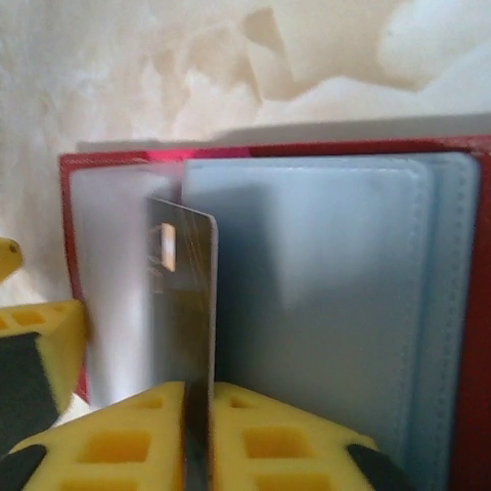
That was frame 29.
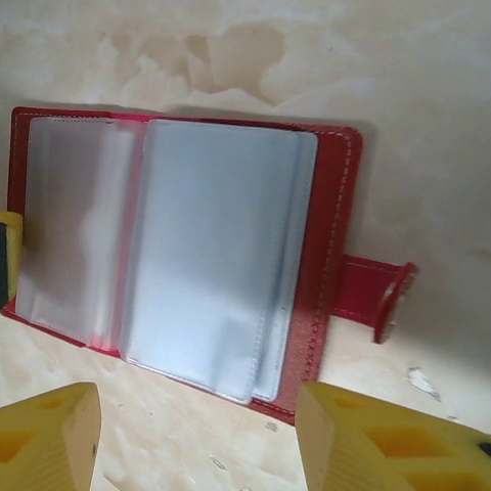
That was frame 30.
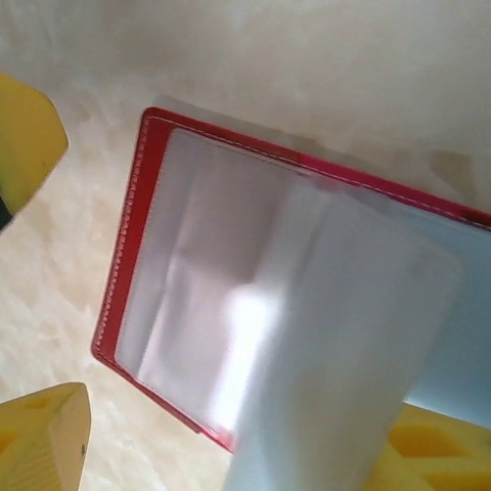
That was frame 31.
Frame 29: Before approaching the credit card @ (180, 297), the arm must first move 0 cm left and 2 cm up.
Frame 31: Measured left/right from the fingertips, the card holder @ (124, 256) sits 3 cm left.
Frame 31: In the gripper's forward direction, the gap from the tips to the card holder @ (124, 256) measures 8 cm.
